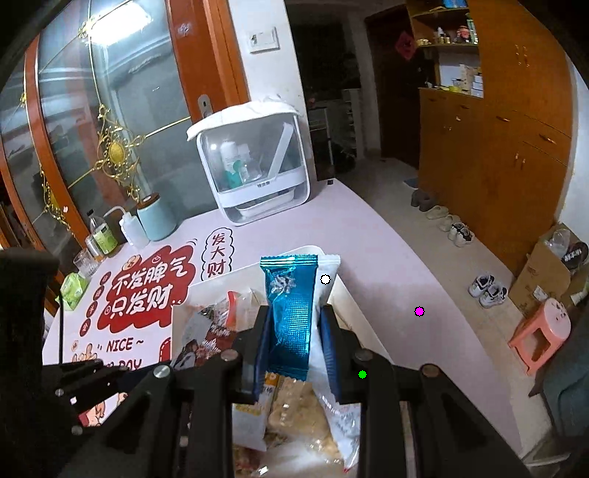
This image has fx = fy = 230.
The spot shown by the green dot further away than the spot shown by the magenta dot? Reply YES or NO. NO
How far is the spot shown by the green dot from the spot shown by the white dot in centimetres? 6.3cm
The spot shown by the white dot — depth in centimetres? 12.7cm
